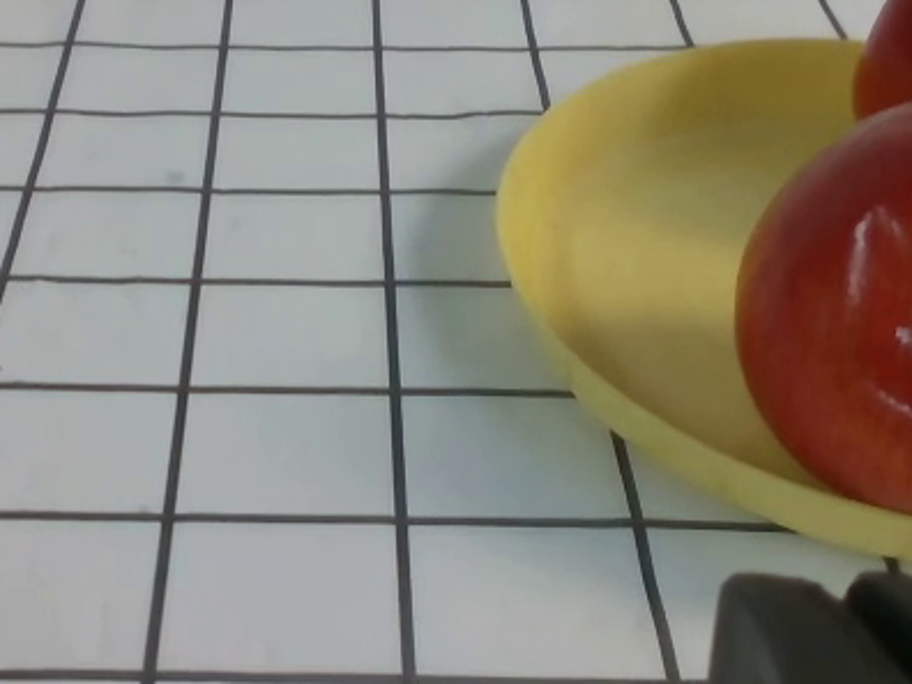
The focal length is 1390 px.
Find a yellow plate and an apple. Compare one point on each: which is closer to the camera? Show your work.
Yellow plate: pixel (634, 192), depth ≈ 37.1 cm
Apple: pixel (885, 291), depth ≈ 25.0 cm
Compare the depths: 25.0 < 37.1
Closer to the camera: apple
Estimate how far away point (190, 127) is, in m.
0.404
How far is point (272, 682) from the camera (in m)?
0.259
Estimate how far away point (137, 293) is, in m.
0.347
